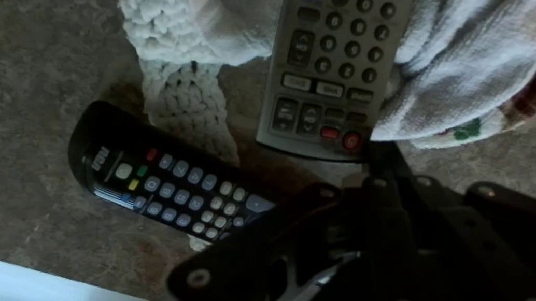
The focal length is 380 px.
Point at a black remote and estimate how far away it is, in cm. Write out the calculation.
Location: (135, 165)
Endpoints: (150, 217), (187, 144)
Size in the image = √((187 − 150)² + (217 − 144)²) = 82 px
Physical size ≈ 4.5 cm
Distance = focal length × physical size ÷ size in the image = 380 × 4.5 ÷ 82 = 20.9 cm
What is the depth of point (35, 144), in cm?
21.9
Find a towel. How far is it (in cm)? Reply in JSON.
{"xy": [506, 41], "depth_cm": 15.8}
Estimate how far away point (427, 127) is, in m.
0.191
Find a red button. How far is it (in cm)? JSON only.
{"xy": [328, 131], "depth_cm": 15.6}
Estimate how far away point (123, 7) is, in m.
0.162
